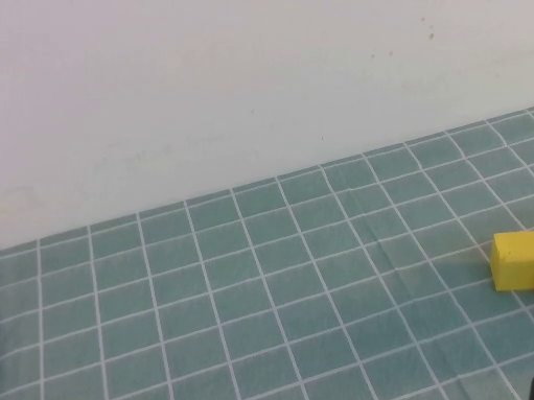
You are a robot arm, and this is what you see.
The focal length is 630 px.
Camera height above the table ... 41.0 cm
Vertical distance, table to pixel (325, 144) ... 2.1 cm
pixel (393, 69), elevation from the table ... 8.8 cm
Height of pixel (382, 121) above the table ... 3.1 cm
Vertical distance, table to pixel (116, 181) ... 4.1 cm
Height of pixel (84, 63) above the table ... 16.0 cm
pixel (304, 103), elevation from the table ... 7.5 cm
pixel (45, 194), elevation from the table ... 4.6 cm
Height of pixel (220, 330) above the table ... 0.0 cm
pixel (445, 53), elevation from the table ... 9.0 cm
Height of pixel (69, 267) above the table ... 0.0 cm
